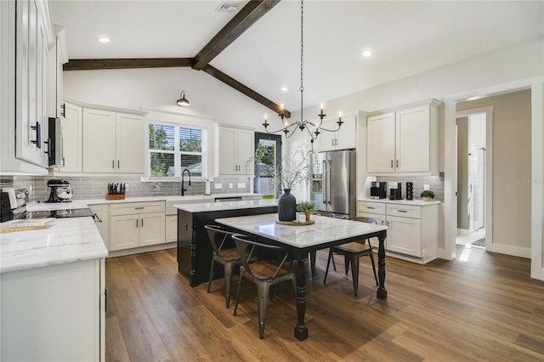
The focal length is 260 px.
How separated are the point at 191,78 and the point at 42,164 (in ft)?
13.5

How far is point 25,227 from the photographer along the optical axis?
173cm

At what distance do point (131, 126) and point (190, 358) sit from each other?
3817mm

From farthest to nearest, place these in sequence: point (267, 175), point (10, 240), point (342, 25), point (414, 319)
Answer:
point (267, 175) → point (342, 25) → point (414, 319) → point (10, 240)

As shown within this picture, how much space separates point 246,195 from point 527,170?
4815 mm

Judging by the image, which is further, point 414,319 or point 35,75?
point 414,319

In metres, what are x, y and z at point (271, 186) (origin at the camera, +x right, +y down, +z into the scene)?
(-0.01, 0.13, 6.00)

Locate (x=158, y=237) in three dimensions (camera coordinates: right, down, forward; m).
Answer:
(-1.92, 0.96, 4.47)

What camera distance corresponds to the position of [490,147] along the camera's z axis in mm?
4547

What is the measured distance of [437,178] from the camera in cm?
423

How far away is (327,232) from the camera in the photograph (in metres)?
2.36

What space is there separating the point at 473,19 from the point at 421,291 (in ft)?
10.6

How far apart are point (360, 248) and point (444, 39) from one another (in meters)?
3.00

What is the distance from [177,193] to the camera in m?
5.19

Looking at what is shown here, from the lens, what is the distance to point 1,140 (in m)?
1.09

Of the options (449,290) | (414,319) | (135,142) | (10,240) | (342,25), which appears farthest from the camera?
(135,142)

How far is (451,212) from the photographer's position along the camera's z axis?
4039mm

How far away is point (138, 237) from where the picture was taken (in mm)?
4270

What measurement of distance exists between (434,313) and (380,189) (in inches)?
97.9

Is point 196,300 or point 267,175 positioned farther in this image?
point 267,175

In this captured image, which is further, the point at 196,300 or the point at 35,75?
the point at 196,300

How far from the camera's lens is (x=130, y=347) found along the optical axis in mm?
1965

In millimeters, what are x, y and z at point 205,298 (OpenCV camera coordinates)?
(-692, 1221, 2746)
